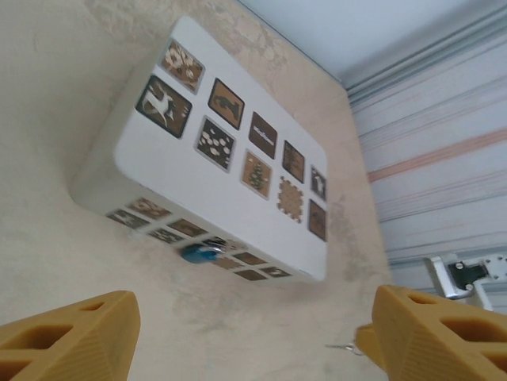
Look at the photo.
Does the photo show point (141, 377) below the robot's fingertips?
Yes.
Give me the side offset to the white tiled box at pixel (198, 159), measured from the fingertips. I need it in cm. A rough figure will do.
4 centimetres to the left or so.
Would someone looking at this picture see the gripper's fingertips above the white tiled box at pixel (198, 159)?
No.
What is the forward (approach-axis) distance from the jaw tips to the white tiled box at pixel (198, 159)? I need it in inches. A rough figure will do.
About 6 inches.
